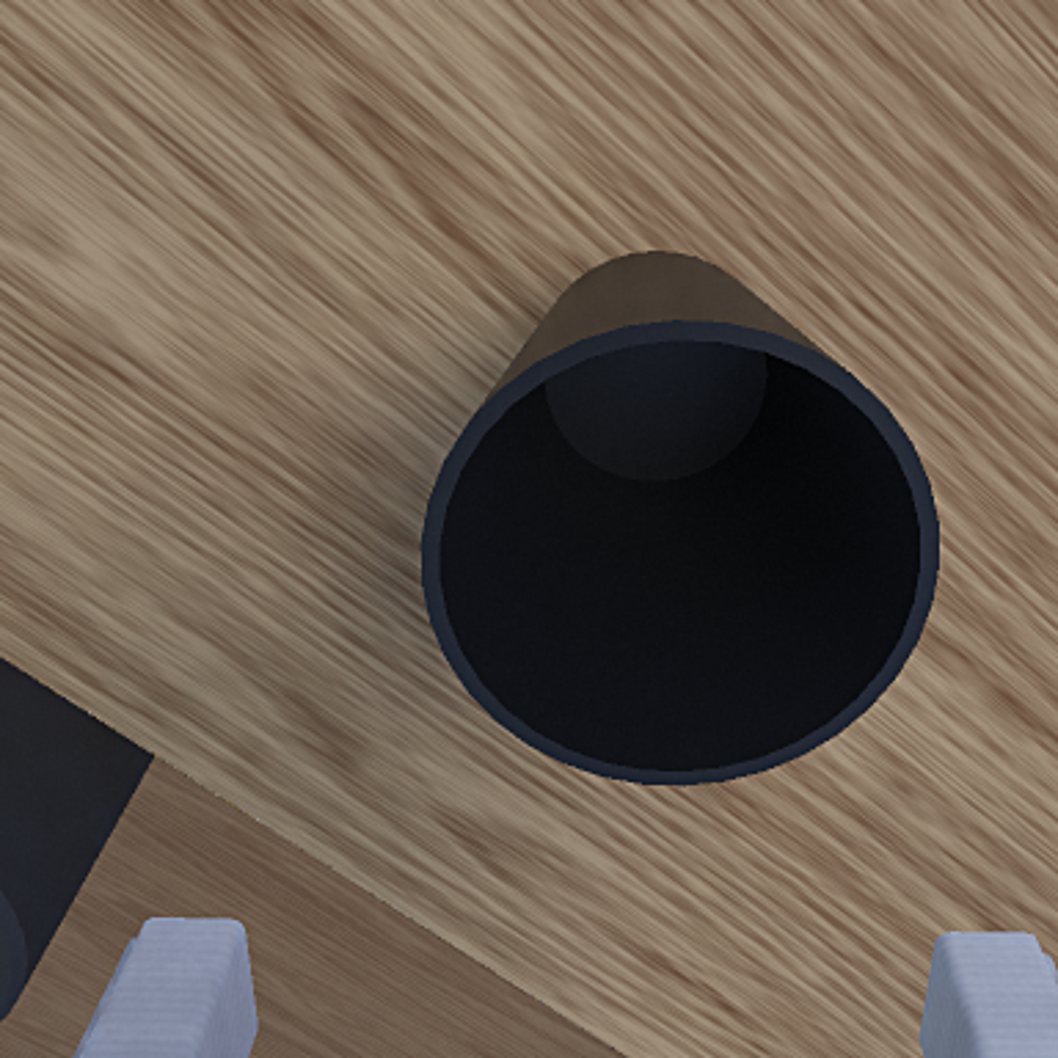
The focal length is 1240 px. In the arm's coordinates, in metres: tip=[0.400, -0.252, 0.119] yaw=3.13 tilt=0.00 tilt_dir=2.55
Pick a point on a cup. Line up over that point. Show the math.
Cup: at (679, 533)
Where the gripper would land: (597, 386)
Offset right in the picture ≈ 0.019 m
Offset up in the picture ≈ -0.026 m
Picture right, in the arm's axes = (cos(yaw), sin(yaw)) = (cos(3.13), sin(3.13)) = (-1.000, 0.012)
Picture up, in the arm's axes = (-sin(yaw), cos(yaw)) = (-0.012, -1.000)
Move = offset right * picture right + offset up * picture up = 0.019 * (-1.000, 0.012) + (-0.026) * (-0.012, -1.000) = (-0.019, 0.026) m
New position = tip + move = (0.400, -0.252) + (-0.019, 0.026) = (0.381, -0.226) m
Distance to move = sqrt((-0.019)^2 + 0.026^2) = 0.032 m
Lined up before the move (within 0.02 m)? 0.032 >= 0.02, so no
